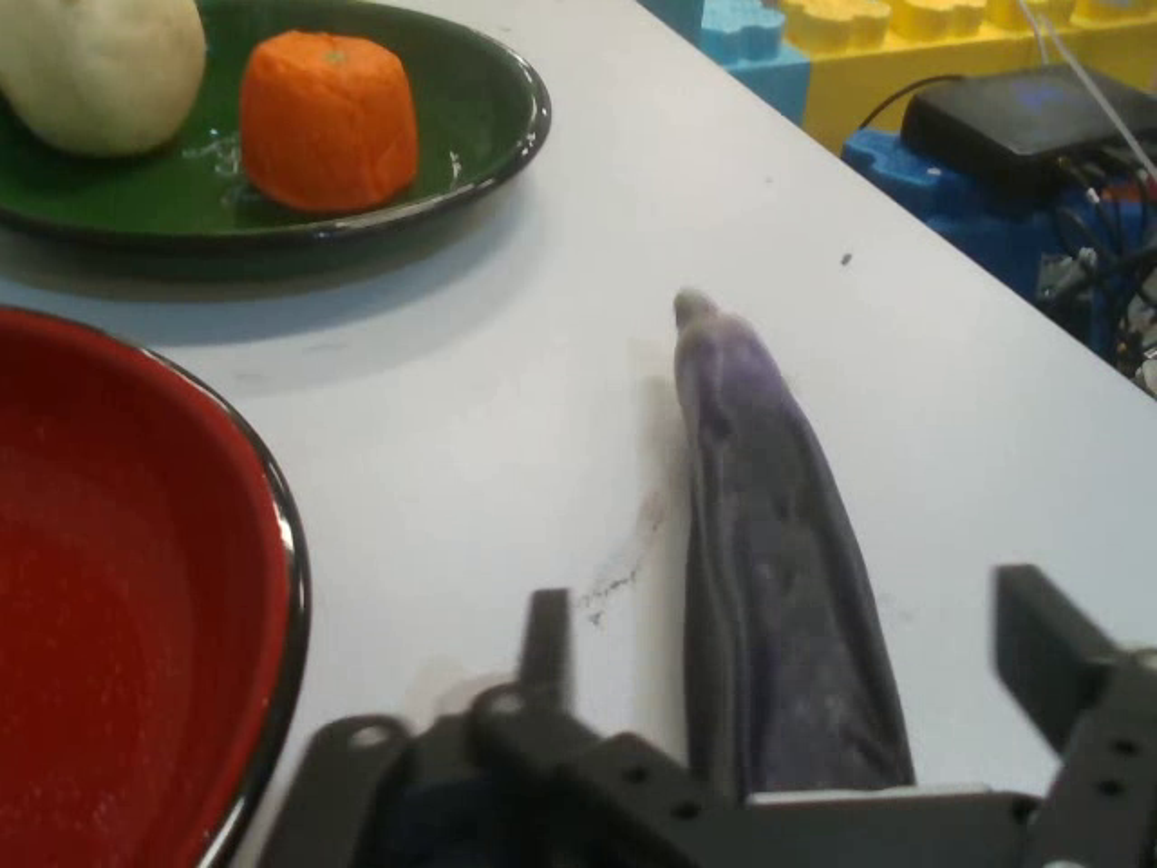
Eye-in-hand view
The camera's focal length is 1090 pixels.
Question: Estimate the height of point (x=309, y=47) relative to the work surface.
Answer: Its height is 5.2 cm.

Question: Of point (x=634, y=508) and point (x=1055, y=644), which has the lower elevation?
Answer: It's point (x=634, y=508).

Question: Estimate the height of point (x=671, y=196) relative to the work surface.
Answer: It's 0.0 cm up.

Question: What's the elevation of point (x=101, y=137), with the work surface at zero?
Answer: It's 1.6 cm up.

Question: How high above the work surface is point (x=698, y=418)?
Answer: It's 2.0 cm up.

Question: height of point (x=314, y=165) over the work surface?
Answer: It's 2.3 cm up.

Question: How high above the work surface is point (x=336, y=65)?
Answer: It's 5.0 cm up.

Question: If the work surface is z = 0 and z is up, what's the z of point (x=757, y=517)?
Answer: It's 1.7 cm up.

